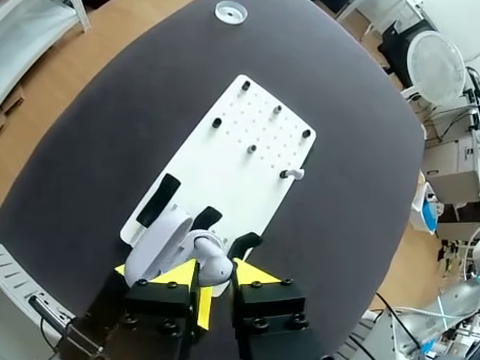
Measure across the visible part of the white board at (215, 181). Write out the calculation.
True size ≈ 15.7 cm
Endpoints: (177, 152), (269, 221)
Size in the image = √((269 - 177)² + (221 - 152)²) = 115 px
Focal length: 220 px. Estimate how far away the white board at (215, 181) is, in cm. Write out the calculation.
Distance = focal length · true size / size in the image = 220 · 15.7 / 115 = 30.0 cm
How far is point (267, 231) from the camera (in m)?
0.31
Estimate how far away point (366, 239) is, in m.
0.35
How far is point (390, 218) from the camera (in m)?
0.38
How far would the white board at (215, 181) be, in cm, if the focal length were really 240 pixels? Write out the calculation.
Distance = focal length · true size / size in the image = 240 · 15.7 / 115 = 32.8 cm
